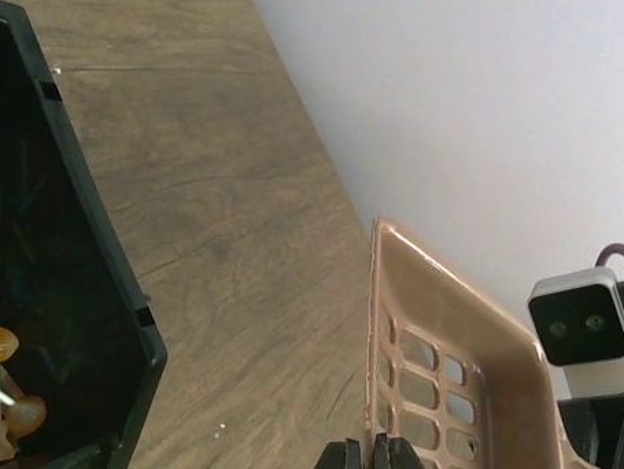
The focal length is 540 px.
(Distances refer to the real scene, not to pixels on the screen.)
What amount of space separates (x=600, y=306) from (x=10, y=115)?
0.27 m

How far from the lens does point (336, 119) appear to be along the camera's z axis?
0.64 metres

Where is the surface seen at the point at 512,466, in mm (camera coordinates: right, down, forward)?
(60, 70, 151)

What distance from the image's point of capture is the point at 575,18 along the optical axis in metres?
0.52

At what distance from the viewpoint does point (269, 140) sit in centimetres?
50.0

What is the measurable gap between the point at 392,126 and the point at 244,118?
0.20 meters

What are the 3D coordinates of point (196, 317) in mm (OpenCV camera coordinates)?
(-70, 51, 336)

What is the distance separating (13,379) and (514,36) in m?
0.52

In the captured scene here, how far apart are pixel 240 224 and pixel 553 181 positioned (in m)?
0.35

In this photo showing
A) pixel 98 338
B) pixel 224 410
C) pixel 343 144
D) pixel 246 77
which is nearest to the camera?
pixel 98 338

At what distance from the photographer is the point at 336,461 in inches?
3.09

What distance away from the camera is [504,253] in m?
0.60

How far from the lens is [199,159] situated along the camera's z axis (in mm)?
401

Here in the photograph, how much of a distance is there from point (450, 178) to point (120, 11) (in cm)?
36.9

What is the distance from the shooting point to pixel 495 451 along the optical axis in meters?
0.15

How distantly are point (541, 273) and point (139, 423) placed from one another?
506 millimetres

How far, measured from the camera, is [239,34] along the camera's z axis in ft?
1.74

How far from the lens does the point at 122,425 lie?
20.4 cm

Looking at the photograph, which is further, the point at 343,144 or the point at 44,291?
the point at 343,144

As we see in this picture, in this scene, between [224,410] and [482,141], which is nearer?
[224,410]

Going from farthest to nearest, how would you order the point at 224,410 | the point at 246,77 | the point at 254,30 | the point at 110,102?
the point at 254,30
the point at 246,77
the point at 110,102
the point at 224,410

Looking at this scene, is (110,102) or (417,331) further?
(110,102)

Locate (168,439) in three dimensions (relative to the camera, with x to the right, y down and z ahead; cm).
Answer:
(-7.5, 10.8, 28.2)
